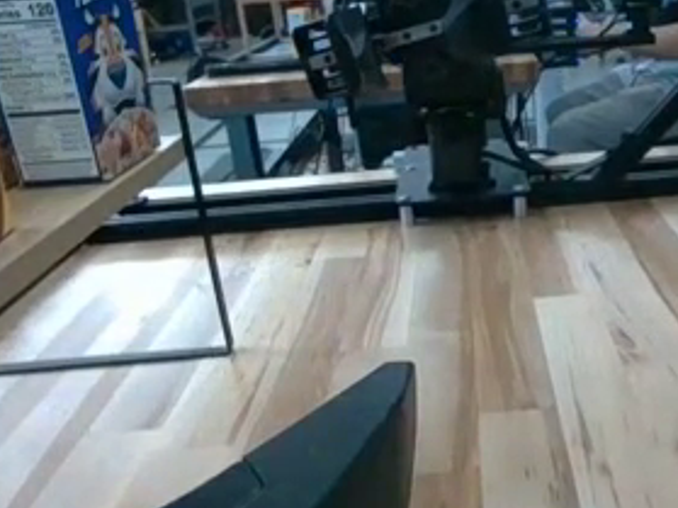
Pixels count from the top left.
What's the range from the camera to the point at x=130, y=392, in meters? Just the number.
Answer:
0.526
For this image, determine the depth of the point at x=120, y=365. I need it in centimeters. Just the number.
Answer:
56.3
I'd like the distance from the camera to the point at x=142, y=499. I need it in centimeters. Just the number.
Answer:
41.8
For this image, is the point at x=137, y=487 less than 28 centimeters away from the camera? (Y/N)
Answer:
N.
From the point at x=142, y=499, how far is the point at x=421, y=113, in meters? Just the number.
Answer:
0.441
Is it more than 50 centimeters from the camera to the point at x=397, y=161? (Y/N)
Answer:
Y.
